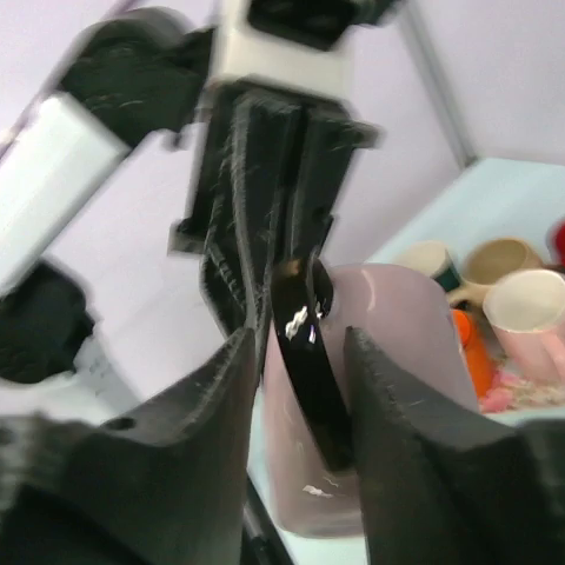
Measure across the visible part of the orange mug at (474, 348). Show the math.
True size ≈ 9.7 cm
Edges: (462, 310), (488, 389)
Apparent size = √((488 - 462)² + (389 - 310)²) = 83 px
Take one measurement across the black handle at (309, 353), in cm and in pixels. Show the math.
True size ≈ 6.7 cm
Edges: (297, 259), (323, 458)
Apparent size = √((323 - 297)² + (458 - 259)²) = 201 px
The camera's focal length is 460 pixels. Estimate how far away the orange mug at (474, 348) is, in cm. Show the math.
Depth = focal length × true size / apparent size = 460 × 9.7 / 83 = 53.8 cm
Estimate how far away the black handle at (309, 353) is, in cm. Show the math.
Depth = focal length × true size / apparent size = 460 × 6.7 / 201 = 15.3 cm
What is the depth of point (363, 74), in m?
0.82
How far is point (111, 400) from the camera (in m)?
0.44
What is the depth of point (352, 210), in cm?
90.0
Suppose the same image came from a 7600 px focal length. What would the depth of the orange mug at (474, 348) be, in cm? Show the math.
Depth = focal length × true size / apparent size = 7600 × 9.7 / 83 = 888.2 cm
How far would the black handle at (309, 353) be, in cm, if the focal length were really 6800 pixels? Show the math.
Depth = focal length × true size / apparent size = 6800 × 6.7 / 201 = 226.7 cm
